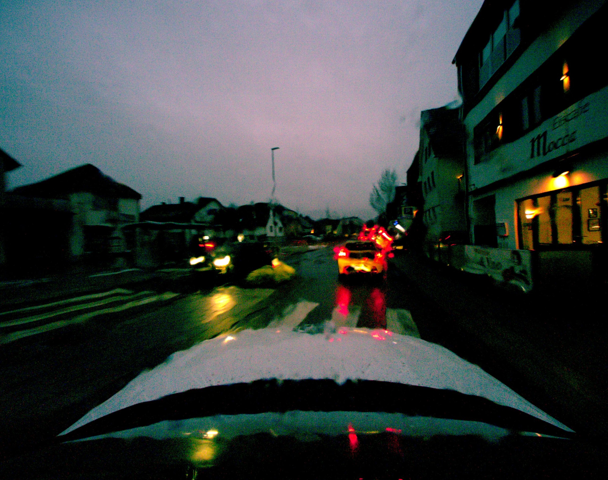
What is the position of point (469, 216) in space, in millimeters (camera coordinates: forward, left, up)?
(11455, -8324, 1180)

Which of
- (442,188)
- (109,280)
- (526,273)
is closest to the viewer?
(526,273)

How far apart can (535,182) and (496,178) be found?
2.20 m

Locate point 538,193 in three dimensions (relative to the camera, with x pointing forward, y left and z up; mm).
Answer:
(7141, -7387, 1441)

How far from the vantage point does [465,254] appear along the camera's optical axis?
7.10 meters

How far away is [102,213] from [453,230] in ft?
97.4

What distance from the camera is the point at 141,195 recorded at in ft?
79.7

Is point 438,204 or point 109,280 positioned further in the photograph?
point 438,204

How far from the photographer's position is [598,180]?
531 centimetres

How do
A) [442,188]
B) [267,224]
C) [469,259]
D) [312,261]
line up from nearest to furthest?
[469,259] → [312,261] → [442,188] → [267,224]

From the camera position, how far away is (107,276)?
986 cm

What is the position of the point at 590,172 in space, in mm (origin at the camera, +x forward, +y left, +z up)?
(5435, -6891, 1610)

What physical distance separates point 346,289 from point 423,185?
65.4 ft

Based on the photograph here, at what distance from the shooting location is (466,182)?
1147cm

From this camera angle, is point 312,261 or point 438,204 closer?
point 312,261

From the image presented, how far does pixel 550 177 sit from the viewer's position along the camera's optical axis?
6.47 metres

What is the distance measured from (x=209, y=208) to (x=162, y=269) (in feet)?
83.8

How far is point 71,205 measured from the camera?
770 inches

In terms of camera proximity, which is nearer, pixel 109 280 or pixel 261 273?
pixel 261 273

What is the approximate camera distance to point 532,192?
7.31 metres

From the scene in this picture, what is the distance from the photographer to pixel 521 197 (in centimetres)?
789

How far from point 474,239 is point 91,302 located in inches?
586

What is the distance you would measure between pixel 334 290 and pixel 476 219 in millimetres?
9127
